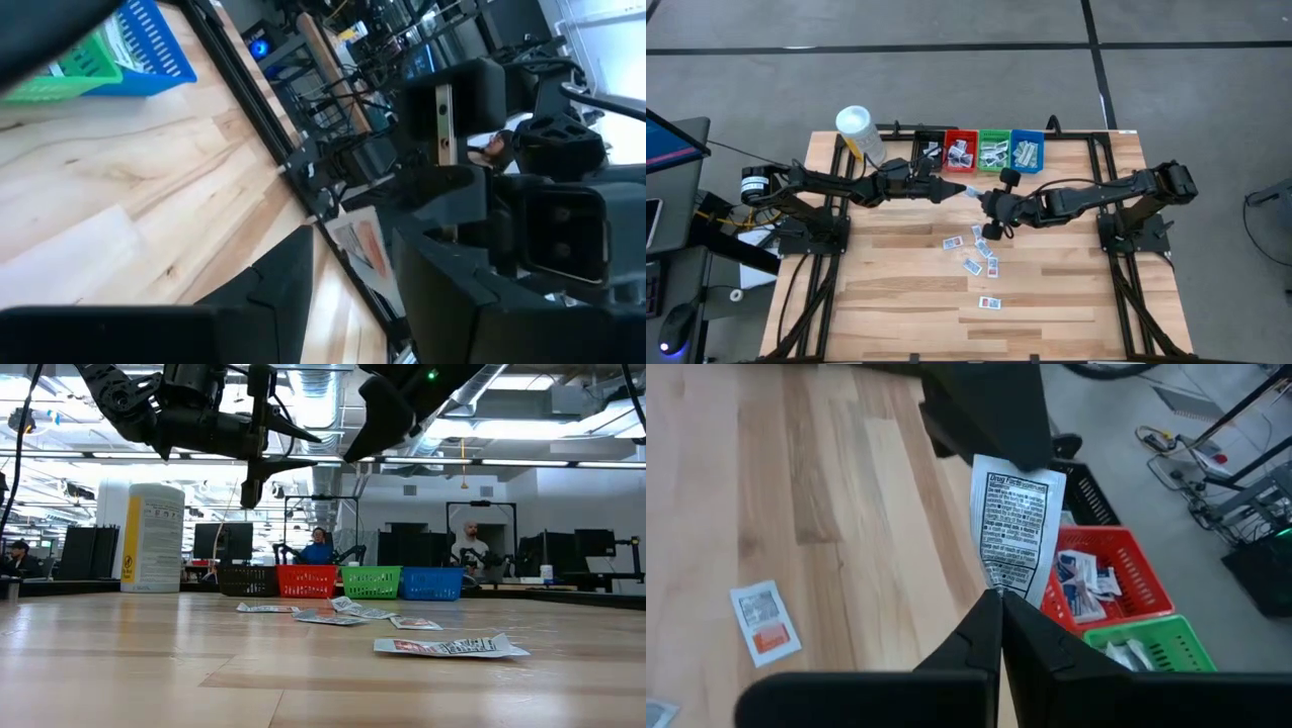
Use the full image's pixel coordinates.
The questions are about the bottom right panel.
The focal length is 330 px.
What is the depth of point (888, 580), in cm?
31.0
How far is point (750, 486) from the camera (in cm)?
30.5
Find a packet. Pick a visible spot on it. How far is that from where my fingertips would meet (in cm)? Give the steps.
Where the fingertips would meet: pixel (1002, 602), depth ≈ 10.9 cm
Packet: pixel (998, 577), depth ≈ 11.1 cm
Ahead = object depth - fingertip depth = 11.1 - 10.9 = 0.2 cm
Right of the fingertips ≈ -0.2 cm
Down from the fingertips ≈ -0.8 cm
Total distance = √(ahead² + right² + down²) = √(0.2² + (-0.2)² + (-0.8)²) = 0.8 cm
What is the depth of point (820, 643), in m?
0.26
